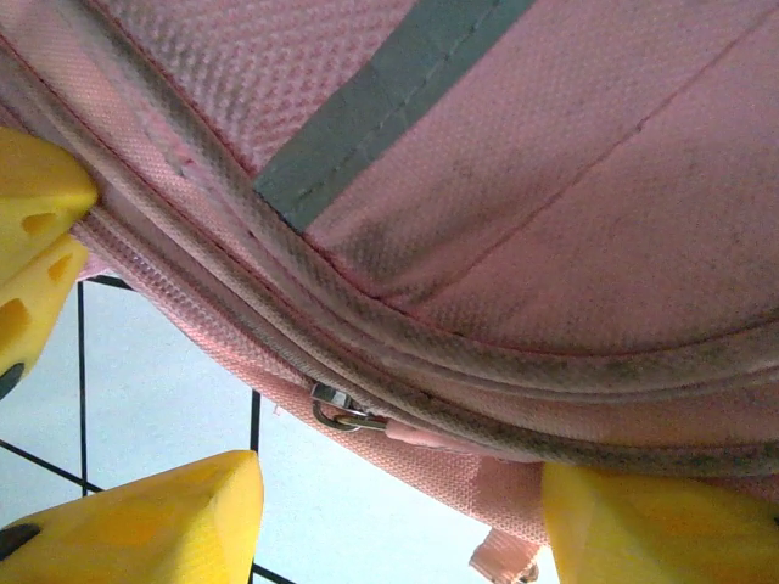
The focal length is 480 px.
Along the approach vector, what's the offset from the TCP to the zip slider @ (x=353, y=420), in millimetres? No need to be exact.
around 6 mm

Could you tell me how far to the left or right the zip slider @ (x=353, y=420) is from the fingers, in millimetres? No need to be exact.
9 mm to the left

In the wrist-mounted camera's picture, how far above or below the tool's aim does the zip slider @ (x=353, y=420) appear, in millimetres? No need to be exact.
8 mm up

